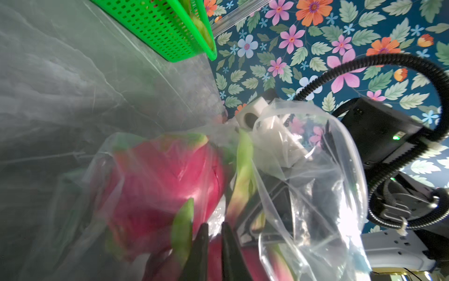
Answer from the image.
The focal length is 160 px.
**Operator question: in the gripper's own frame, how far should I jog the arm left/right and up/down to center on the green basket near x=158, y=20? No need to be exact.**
You'd move 9 cm to the left and 13 cm up.

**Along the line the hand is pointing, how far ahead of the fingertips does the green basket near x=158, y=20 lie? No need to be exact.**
That'd be 22 cm.

